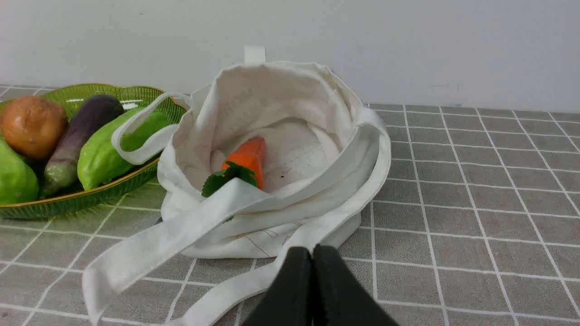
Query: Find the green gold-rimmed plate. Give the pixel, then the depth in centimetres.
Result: (131, 92), 51 cm
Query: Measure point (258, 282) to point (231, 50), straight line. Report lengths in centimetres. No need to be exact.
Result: 35
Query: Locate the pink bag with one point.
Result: Not visible
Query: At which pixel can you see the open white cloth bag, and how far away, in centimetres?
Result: (280, 100), 46 cm
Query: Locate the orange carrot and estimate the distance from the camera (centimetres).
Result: (247, 158), 36 cm
